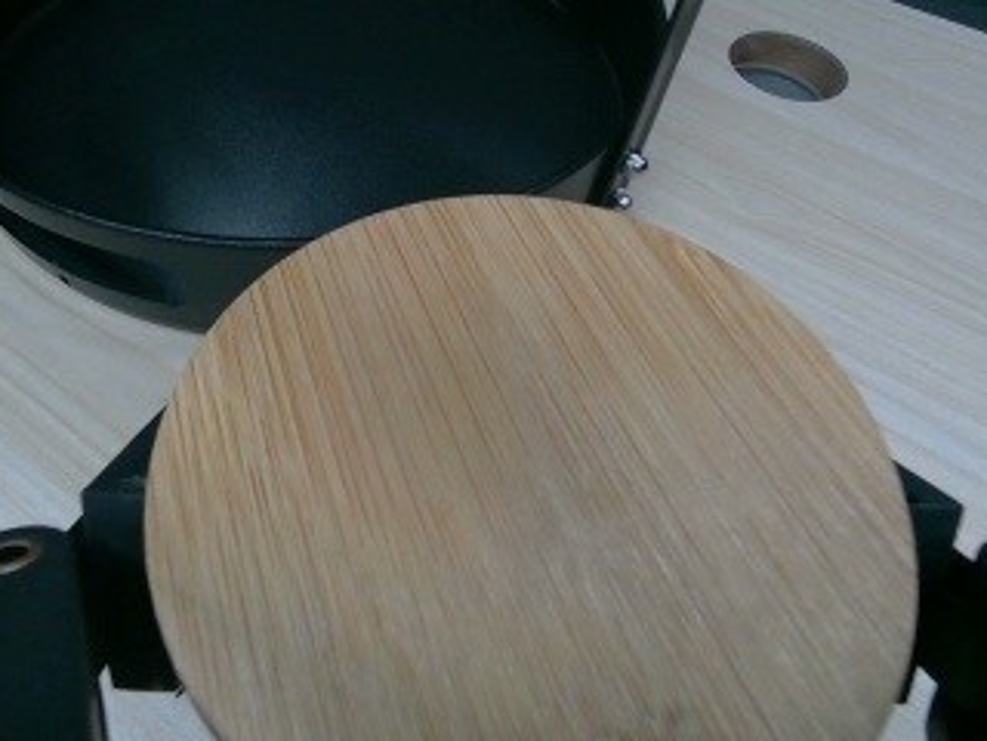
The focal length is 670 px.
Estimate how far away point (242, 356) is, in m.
0.076
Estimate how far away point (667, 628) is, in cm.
6.1
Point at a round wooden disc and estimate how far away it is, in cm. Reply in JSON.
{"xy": [532, 523], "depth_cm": 6.6}
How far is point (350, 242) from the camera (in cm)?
8.5
